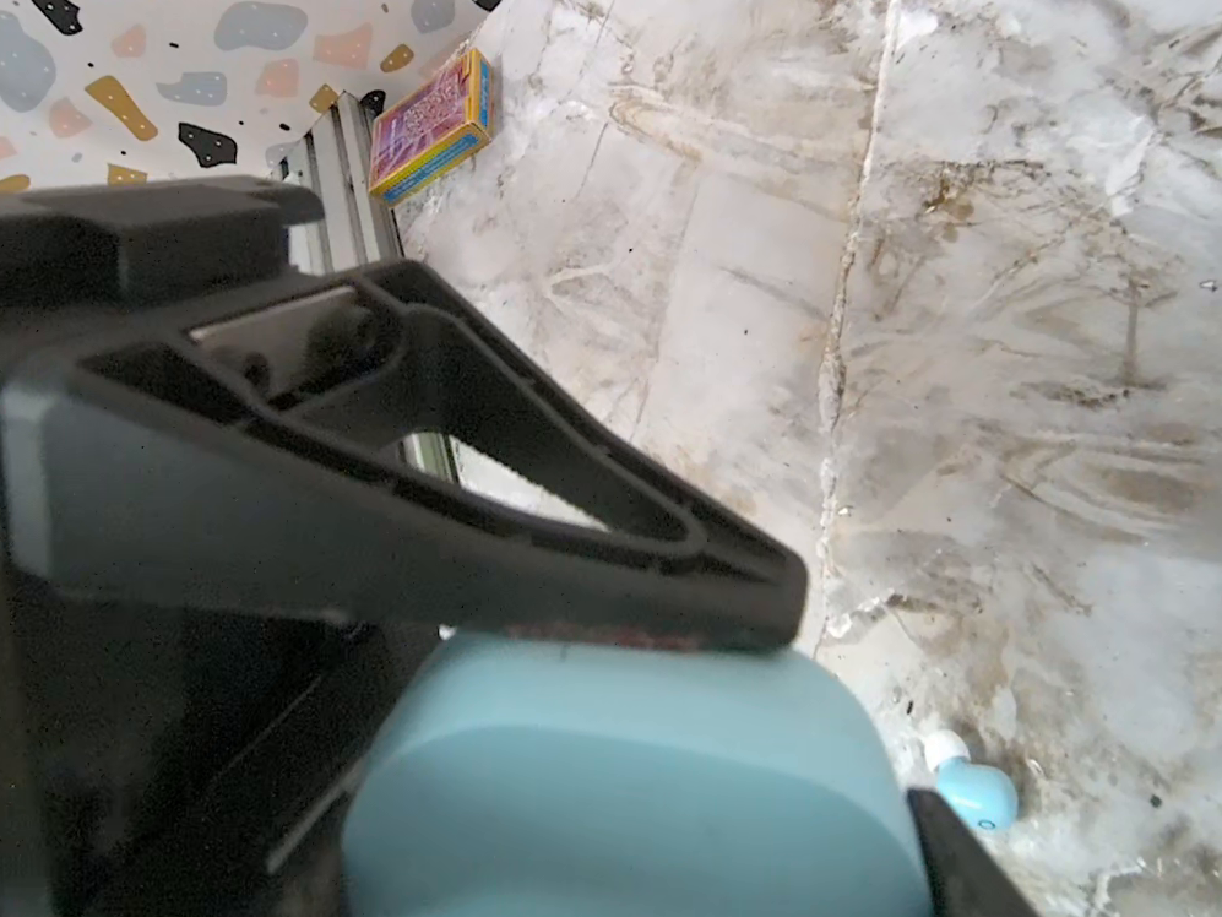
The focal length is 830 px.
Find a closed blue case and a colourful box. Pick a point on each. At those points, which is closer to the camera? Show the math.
Closed blue case: at (624, 863), depth ≈ 7.9 cm
Colourful box: at (434, 125), depth ≈ 49.6 cm
Comparison: 7.9 < 49.6
Answer: closed blue case
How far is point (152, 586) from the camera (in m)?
0.08
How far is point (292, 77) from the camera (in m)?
0.60
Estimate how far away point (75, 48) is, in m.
0.54
